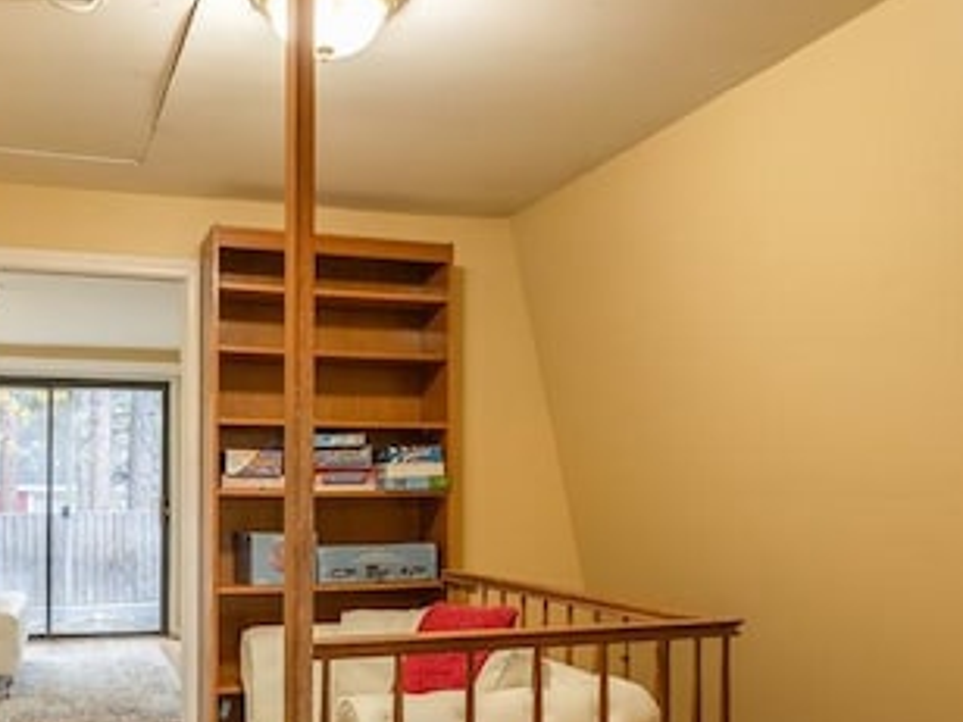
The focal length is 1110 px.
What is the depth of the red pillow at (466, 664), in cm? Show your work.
Opposite edges: (483, 604), (414, 695)
Actual size ≈ 34.6 cm
Apparent size = √((483 − 414)² + (695 − 604)²) = 114 px
Distance = focal length × actual size / apparent size = 1110 × 34.6 / 114 = 336.9 cm
